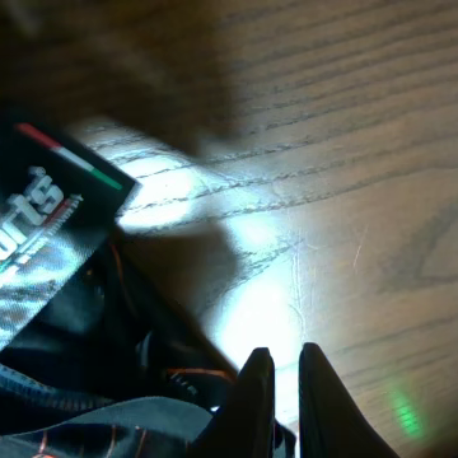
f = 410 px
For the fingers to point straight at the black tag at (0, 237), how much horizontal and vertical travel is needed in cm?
7.2 cm to the left, then 2.5 cm up.
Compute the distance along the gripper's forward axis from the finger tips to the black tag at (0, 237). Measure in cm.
2.2 cm.
